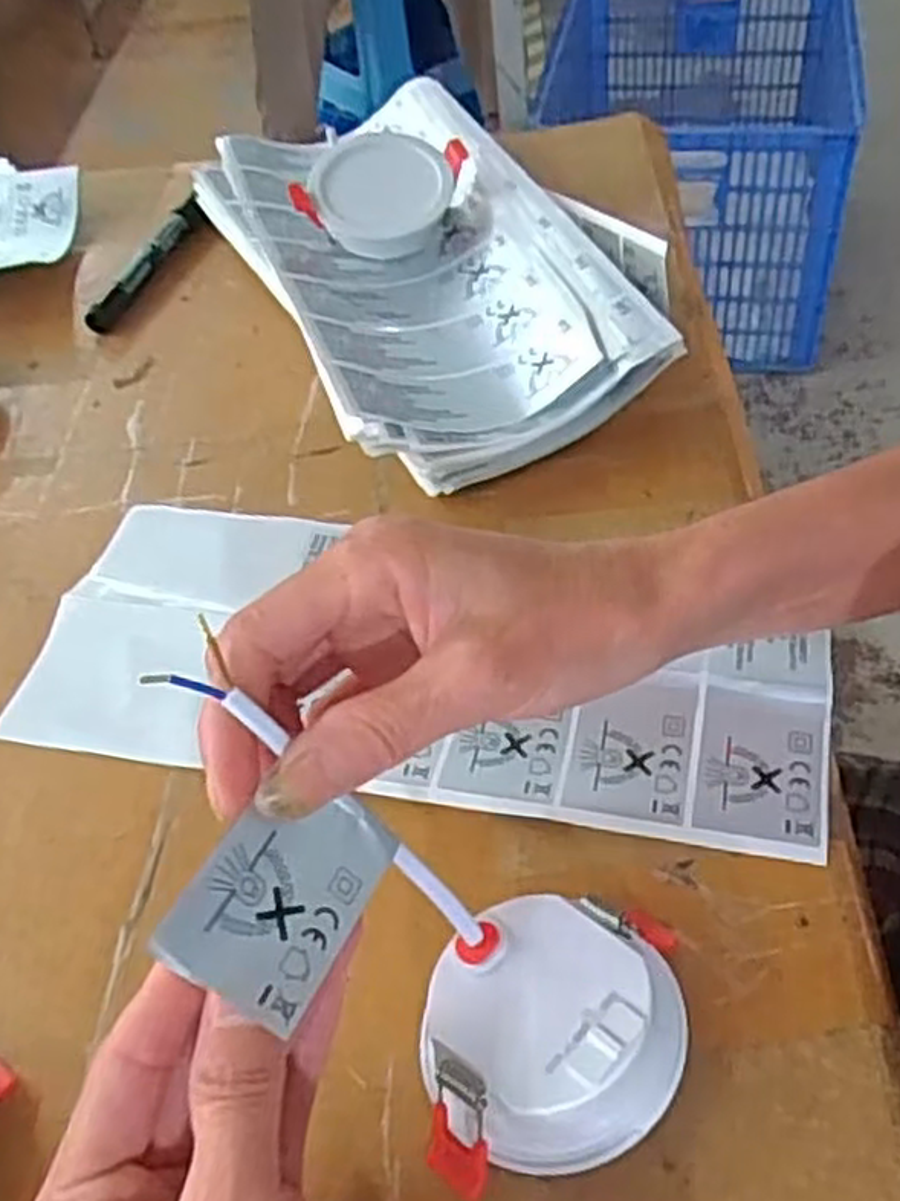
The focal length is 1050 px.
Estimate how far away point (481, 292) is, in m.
0.51
